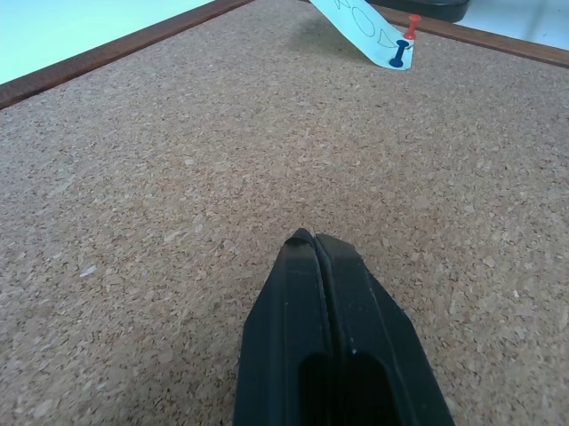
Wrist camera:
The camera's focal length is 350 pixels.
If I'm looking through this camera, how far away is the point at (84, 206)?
That's 4.6 in.

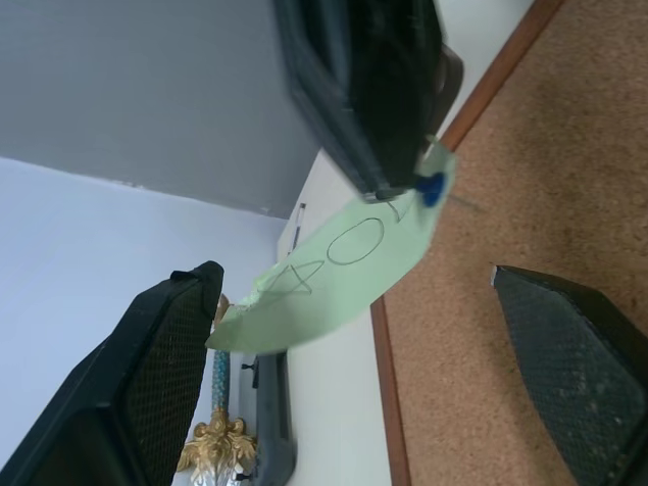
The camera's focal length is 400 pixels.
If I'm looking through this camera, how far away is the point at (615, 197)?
That's 5.2 in.

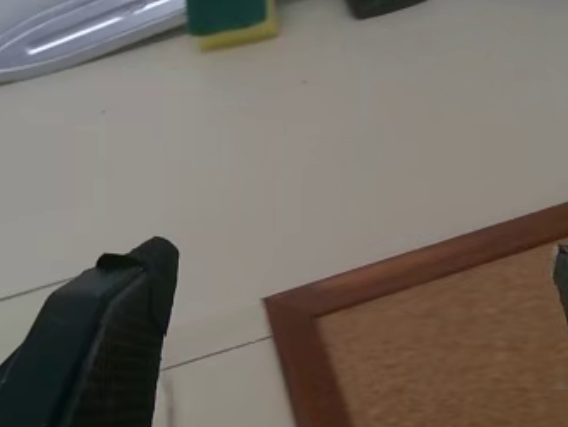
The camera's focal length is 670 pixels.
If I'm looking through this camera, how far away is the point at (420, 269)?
That's 10.6 in.

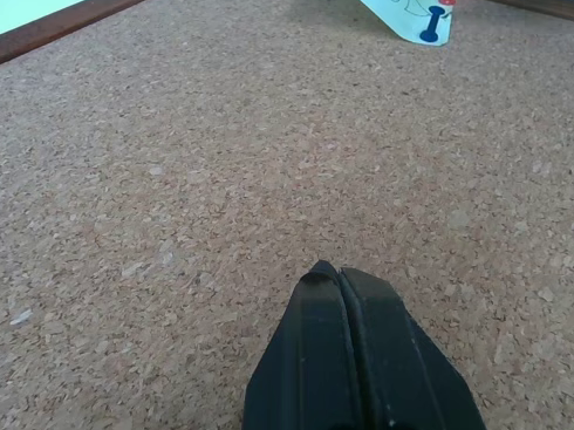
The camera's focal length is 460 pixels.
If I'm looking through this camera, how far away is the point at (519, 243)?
That's 4.5 in.

